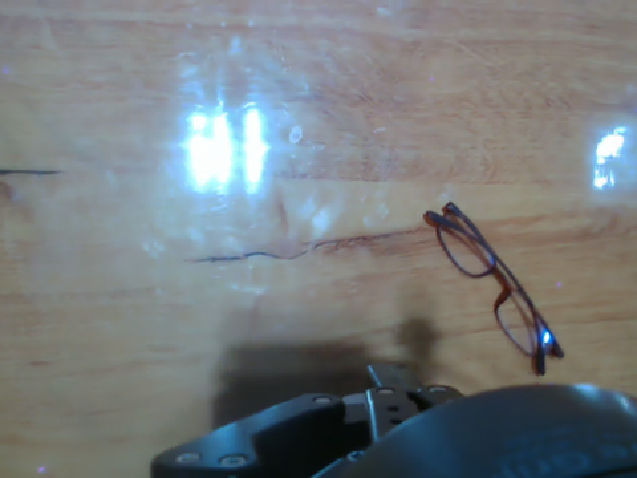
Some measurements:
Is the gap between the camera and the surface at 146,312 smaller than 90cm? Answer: yes
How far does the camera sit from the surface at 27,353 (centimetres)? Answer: Approximately 39.2cm.
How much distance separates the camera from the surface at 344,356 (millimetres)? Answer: The camera is 421mm from the surface at 344,356.
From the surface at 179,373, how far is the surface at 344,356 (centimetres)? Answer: Roughly 11.4cm in a straight line.
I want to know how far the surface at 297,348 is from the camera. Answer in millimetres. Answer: Depth: 416mm.
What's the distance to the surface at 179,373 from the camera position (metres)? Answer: 0.406m.
